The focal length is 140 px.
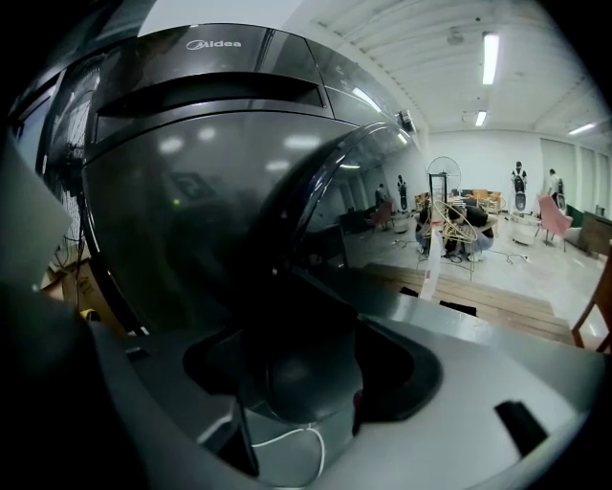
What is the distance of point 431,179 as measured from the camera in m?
1.83

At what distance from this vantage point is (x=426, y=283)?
0.73 meters
